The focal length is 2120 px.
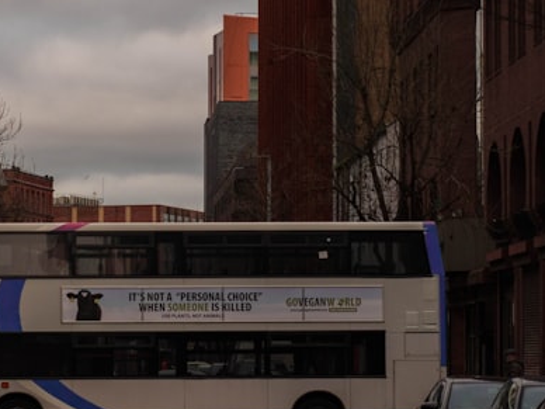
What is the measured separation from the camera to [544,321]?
5363 centimetres

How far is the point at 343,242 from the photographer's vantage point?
3928 cm

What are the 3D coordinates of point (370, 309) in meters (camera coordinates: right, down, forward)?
(1.80, 1.95, 39.62)

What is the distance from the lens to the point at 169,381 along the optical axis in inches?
1564

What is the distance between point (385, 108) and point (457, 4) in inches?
583

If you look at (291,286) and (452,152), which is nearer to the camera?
(291,286)

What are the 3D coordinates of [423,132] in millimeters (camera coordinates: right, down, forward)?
(3914, -1864, 55542)

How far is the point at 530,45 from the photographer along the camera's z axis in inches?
2130

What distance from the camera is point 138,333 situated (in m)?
39.5

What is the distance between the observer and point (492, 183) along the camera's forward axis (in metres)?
60.4

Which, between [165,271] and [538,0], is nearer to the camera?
[165,271]

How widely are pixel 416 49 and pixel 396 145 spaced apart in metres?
14.3

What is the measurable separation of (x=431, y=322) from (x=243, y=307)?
11.5 ft

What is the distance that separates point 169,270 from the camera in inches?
1537

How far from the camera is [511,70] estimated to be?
187 ft

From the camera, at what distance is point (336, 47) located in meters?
62.2

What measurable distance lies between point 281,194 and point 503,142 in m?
20.9

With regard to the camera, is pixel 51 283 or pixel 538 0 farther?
pixel 538 0

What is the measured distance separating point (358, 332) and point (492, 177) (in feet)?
69.7

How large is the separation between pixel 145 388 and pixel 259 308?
8.57ft

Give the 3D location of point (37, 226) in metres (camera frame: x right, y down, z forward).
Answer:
(-4.35, 0.42, 39.13)
